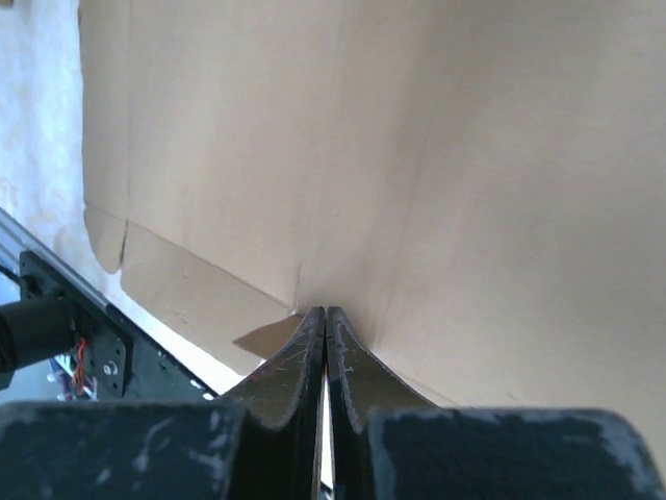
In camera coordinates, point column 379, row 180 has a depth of 235 mm.
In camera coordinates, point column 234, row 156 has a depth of 290 mm.
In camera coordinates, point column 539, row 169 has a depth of 190 mm.
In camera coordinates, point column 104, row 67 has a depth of 351 mm.
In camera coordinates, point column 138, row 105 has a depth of 336 mm.
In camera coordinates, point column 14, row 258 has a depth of 522 mm.
